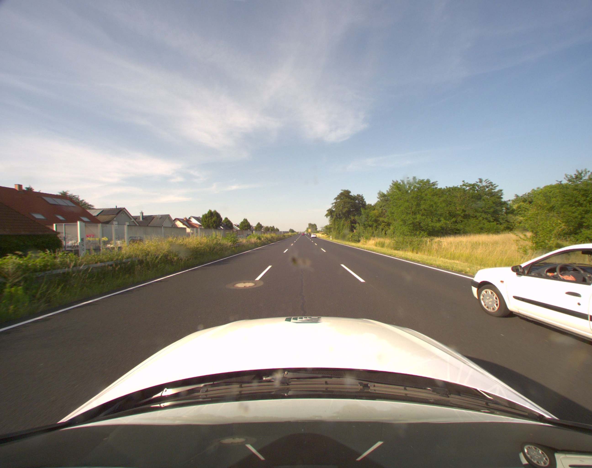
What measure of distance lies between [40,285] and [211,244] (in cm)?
1029

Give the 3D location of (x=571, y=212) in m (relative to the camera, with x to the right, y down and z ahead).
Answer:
(21.64, -1.58, 17.69)

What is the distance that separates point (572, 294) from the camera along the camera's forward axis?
2834mm

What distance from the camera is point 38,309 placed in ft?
15.4

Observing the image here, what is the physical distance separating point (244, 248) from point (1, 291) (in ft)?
56.7

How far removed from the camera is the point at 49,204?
3269cm

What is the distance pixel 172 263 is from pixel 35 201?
126 ft

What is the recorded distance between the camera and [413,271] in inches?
346

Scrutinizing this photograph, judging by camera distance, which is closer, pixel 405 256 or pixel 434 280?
pixel 434 280

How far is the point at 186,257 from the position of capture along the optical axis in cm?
1105

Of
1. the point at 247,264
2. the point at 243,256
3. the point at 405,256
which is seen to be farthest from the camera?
the point at 243,256

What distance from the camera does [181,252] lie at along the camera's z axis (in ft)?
35.6

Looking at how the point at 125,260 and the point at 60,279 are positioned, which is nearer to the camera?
the point at 60,279

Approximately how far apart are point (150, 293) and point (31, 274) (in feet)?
8.15

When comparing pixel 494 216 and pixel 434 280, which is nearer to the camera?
pixel 434 280

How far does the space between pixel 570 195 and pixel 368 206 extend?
36.0m

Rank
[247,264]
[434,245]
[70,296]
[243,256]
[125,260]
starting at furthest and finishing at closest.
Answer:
[434,245] > [243,256] > [247,264] > [125,260] > [70,296]

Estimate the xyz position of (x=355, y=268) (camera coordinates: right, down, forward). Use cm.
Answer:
(239, 153, 956)

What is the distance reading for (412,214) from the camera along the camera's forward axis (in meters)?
33.3

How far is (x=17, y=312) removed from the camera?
172 inches

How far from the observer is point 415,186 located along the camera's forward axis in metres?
30.5

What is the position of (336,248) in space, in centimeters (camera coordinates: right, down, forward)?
(363, 160, 2194)

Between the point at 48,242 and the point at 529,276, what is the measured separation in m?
32.5
